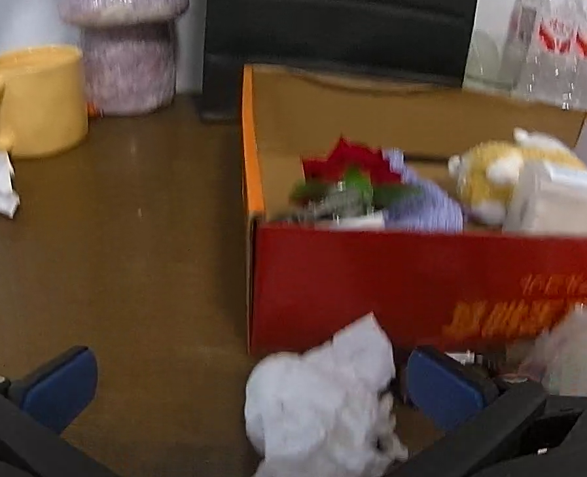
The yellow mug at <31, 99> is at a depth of 13.3 in.
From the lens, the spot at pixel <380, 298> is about 7.7 in away.
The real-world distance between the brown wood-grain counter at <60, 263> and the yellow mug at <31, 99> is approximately 6.6 in.
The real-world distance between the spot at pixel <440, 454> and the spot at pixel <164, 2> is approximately 17.4 in.
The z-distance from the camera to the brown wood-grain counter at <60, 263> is 10.0 in.
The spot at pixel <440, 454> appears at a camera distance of 2.8 in.
